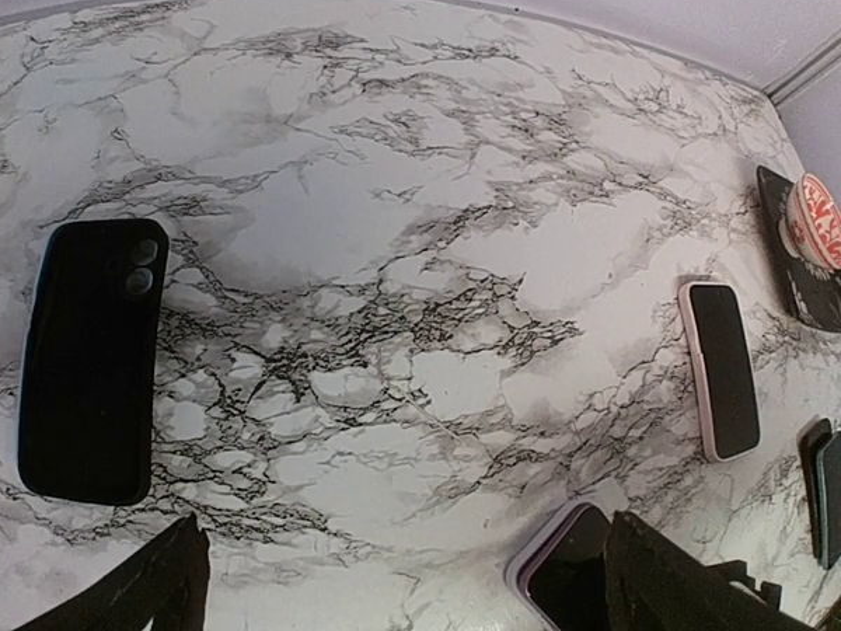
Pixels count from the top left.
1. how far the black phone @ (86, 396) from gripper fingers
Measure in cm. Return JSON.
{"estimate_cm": 19.2}
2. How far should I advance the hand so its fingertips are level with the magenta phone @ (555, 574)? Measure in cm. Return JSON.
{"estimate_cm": 8.5}
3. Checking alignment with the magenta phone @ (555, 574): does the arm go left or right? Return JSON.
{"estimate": "right"}
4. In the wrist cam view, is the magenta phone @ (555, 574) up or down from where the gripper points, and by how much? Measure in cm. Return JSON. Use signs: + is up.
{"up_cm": -15.2}
